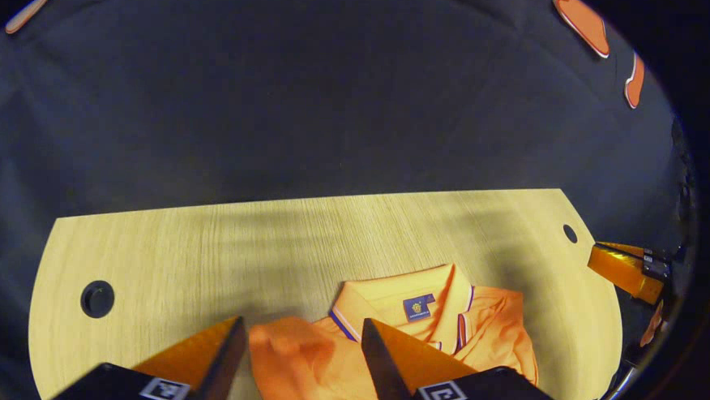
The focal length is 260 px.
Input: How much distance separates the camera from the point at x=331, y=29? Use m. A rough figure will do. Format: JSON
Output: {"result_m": 0.15}
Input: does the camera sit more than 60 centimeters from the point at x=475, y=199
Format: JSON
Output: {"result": false}
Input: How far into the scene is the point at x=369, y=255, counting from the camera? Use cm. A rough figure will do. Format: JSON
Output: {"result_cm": 32}
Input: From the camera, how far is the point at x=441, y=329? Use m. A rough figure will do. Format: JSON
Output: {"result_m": 0.25}
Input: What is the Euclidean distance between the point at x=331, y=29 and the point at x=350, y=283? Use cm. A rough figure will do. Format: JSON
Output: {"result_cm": 28}
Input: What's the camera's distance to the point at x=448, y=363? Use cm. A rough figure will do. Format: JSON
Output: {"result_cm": 8}
